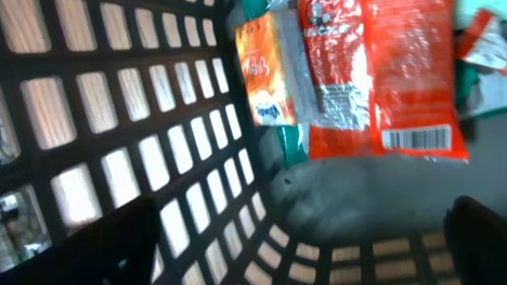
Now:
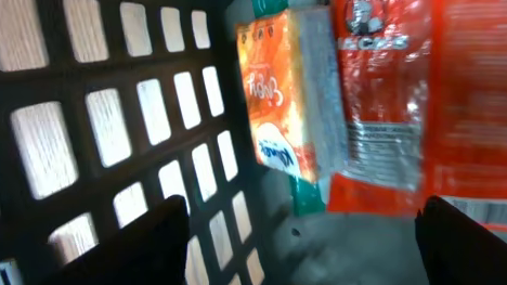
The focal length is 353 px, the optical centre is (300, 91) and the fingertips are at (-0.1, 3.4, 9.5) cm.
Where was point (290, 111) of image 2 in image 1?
[275, 77]
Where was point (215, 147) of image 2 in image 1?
[224, 114]
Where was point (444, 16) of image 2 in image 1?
[369, 9]
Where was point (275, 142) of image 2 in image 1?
[266, 102]
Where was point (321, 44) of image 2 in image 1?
[292, 34]
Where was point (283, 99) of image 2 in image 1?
[269, 70]
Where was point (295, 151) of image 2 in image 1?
[280, 104]
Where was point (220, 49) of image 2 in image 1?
[222, 46]
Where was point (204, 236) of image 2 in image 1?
[221, 172]
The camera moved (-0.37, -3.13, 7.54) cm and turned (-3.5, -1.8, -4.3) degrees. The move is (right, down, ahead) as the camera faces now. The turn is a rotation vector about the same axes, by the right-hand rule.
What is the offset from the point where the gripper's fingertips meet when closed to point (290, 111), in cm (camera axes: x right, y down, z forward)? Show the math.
Match in image 1: (275, 77)
Lens distortion: small
Corrected for the turn = (275, 77) rotated by (3.5, 1.8, 4.3) degrees = (288, 54)
Parallax in y = 54 - 111 = -57 px
Pixels from centre = 54 - 91 = -37 px
Depth = (focal length * move down - pixels from centre * move ahead) / parallax = (353 * (-3.13) - (-37) * 7.54) / (-57) = (-1104.89 - (-278.98)) / (-57) = -825.91 / (-57) = 14.5 cm
Right of the camera = (x - centre x) * depth / focal length = (290 - 300) * 14.5 / 353 = -0.4 cm
Down from the camera = (y - centre y) * depth / focal length = (111 - 91) * 14.5 / 353 = 0.8 cm
From the fingertips = (right, down, depth) - fingertips = (-0.4, 0.8, 14.5) - (-0.1, 3.4, 9.5) = (-0.3, -2.6, 5.0) cm
Between the fingers? no
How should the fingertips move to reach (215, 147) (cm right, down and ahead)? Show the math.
Match in image 1: (224, 114)
Lens distortion: small
Corrected for the turn = (224, 114) rotated by (3.5, 1.8, 4.3) degrees = (235, 87)
Parallax in y = 87 - 147 = -60 px
Pixels from centre = 87 - 91 = -4 px
Depth = (focal length * move down - pixels from centre * move ahead) / parallax = (353 * (-3.13) - (-4) * 7.54) / (-60) = (-1104.89 - (-30.16)) / (-60) = -1074.73 / (-60) = 17.9 cm
Right of the camera = (x - centre x) * depth / focal length = (215 - 300) * 17.9 / 353 = -4.3 cm
Down from the camera = (y - centre y) * depth / focal length = (147 - 91) * 17.9 / 353 = 2.8 cm
From the fingertips = (right, down, depth) - fingertips = (-4.3, 2.8, 17.9) - (-0.1, 3.4, 9.5) = (-4.2, -0.6, 8.4) cm
Between the fingers? no
